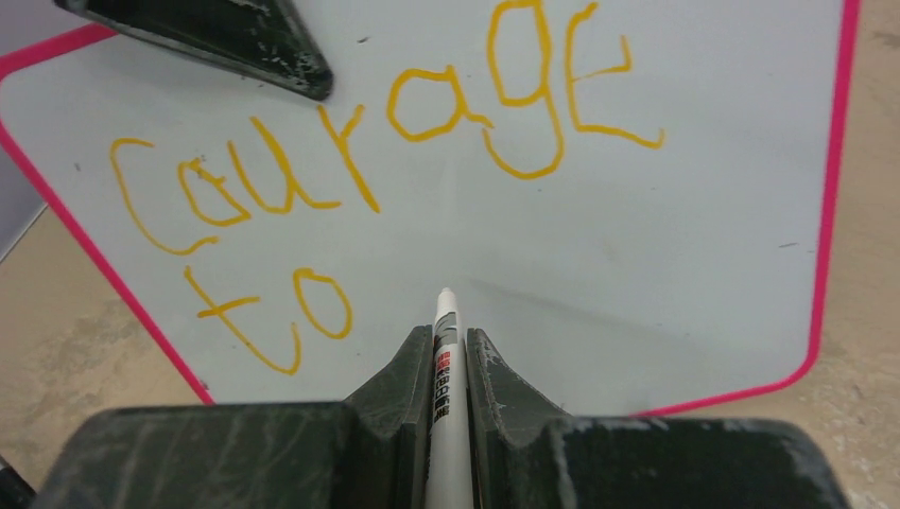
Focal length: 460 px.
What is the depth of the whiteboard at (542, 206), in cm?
21.1
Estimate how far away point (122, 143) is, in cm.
19.1
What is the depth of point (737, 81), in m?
0.188
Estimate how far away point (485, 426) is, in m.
0.073
